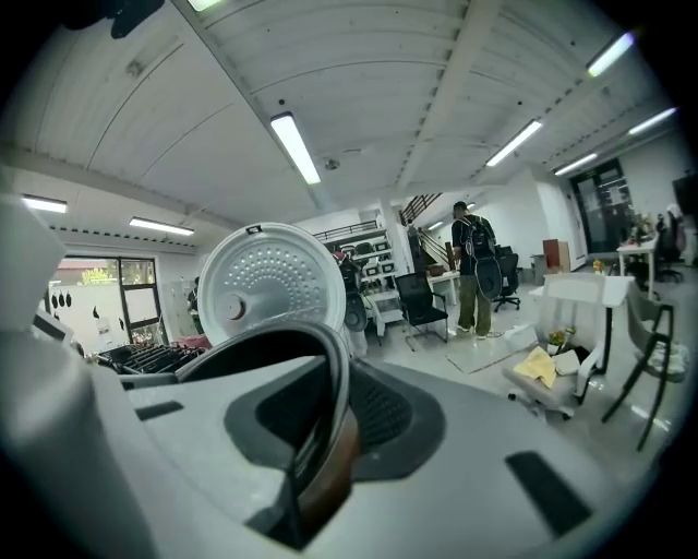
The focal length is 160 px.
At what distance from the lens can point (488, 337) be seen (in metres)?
1.68

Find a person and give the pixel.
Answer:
(469,265)

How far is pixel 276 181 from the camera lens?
7.721 feet

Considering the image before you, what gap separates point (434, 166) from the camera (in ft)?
8.59

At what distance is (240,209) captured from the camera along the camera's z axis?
2.81 meters

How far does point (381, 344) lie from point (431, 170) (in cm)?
349.0

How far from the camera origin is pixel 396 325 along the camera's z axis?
2.92 metres

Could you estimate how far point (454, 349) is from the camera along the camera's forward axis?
1729mm

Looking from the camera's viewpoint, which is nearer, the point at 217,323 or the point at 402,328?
the point at 217,323

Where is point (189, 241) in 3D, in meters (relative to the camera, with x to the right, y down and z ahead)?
(-3.858, -0.967, 3.323)

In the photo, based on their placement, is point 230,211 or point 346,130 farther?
point 230,211

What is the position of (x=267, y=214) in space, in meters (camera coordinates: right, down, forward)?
(-1.594, -1.450, 3.384)

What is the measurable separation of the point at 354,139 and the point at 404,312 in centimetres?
249.0

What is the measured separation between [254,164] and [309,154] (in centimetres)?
85.5

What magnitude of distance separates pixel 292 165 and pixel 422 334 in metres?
3.22

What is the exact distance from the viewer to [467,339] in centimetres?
184.7

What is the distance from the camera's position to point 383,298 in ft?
10.55
